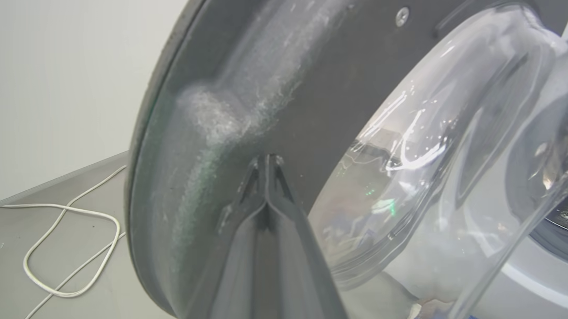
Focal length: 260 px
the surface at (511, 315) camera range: 50.2 cm.
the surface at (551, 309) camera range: 44.9 cm.
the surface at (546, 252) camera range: 43.5 cm.
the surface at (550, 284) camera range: 44.7 cm.
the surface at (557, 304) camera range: 44.0 cm.
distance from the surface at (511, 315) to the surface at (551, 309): 7.3 cm.
